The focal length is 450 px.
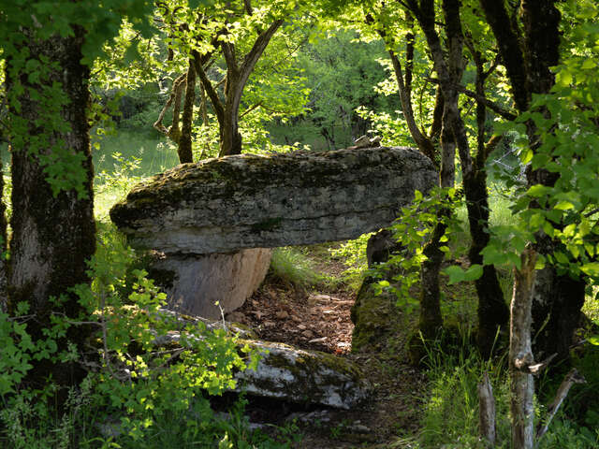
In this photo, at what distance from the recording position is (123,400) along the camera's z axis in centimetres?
278

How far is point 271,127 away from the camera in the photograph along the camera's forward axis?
27.2 metres

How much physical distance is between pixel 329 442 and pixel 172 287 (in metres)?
2.99

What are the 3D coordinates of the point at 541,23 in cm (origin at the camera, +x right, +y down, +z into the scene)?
(161, -134, 302)

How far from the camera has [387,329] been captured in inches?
221

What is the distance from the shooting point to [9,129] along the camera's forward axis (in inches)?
109

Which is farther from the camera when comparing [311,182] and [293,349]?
[311,182]

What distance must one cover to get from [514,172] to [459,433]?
1919 mm

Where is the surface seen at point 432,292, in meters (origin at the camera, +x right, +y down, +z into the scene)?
(1.39, 0.71, 4.72)

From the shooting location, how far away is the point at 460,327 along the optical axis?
4738 mm

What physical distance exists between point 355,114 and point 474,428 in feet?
71.3

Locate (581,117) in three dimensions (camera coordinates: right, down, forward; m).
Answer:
(1.26, -0.48, 2.03)

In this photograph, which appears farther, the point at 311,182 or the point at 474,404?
the point at 311,182

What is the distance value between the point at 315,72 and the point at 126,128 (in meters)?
13.1

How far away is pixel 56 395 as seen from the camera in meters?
3.36

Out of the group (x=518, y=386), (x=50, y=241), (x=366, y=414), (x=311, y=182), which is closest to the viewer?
(x=518, y=386)

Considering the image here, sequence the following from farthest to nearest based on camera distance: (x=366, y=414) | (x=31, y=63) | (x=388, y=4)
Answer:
(x=388, y=4)
(x=366, y=414)
(x=31, y=63)

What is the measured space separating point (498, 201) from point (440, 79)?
311 inches

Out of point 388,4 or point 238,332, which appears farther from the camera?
point 388,4

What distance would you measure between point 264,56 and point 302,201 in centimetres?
605

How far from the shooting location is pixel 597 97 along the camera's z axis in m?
2.02

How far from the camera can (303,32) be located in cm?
1116

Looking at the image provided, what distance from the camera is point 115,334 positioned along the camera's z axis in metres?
3.14
